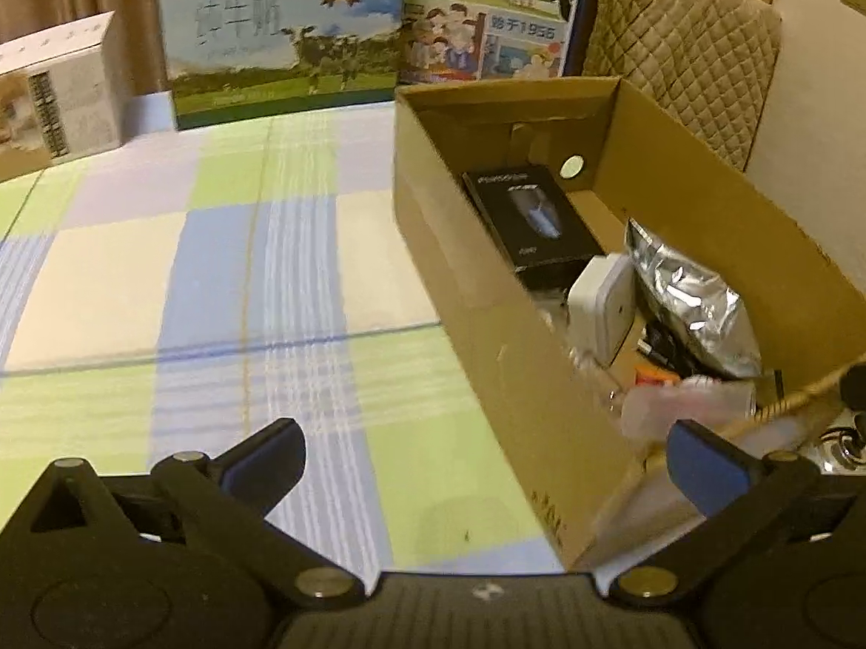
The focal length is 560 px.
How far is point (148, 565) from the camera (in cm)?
5.5
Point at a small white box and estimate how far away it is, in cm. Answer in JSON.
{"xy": [47, 98], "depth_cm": 42.5}
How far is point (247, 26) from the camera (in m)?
0.501
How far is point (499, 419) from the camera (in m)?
0.329
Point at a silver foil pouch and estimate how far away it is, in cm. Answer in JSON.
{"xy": [693, 303], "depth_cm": 38.0}
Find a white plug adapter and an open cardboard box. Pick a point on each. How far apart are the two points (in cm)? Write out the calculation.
White plug adapter: at (602, 306), depth ≈ 36.3 cm
Open cardboard box: at (781, 240), depth ≈ 34.5 cm
Offset in the image plane ≈ 13.6 cm
Depth offset = 36.3 - 34.5 = 1.8 cm
Total distance = sqrt(offset in the image plane^2 + depth offset^2) = sqrt(13.6^2 + 1.8^2) = 13.7 cm
